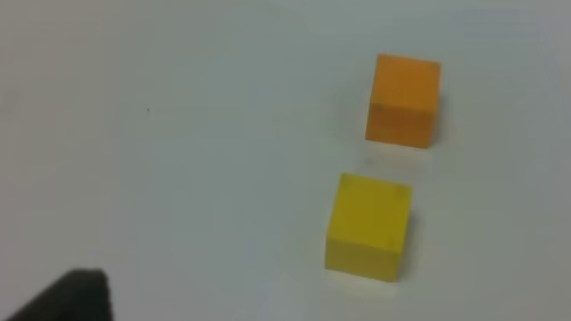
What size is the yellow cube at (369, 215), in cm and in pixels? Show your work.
True size ~ 5.3 cm
Edges: (358, 274), (377, 180)
Size in pixels = sqrt((377 - 358)**2 + (274 - 180)**2) = 96 px
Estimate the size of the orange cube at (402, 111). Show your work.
True size ~ 5.4 cm
Edges: (398, 143), (411, 59)
Size in pixels = sqrt((411 - 398)**2 + (143 - 59)**2) = 85 px
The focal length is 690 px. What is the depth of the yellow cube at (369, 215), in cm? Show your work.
Distance = focal length * true size / size in pixels = 690 * 5.3 / 96 = 38.1 cm
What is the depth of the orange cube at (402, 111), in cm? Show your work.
Distance = focal length * true size / size in pixels = 690 * 5.4 / 85 = 43.8 cm
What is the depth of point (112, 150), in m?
0.437
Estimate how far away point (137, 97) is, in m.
0.465
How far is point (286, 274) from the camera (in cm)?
38.4
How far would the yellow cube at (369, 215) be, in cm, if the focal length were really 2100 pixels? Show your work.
Distance = focal length * true size / size in pixels = 2100 * 5.3 / 96 = 115.9 cm
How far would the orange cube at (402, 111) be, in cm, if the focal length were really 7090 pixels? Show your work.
Distance = focal length * true size / size in pixels = 7090 * 5.4 / 85 = 450.4 cm
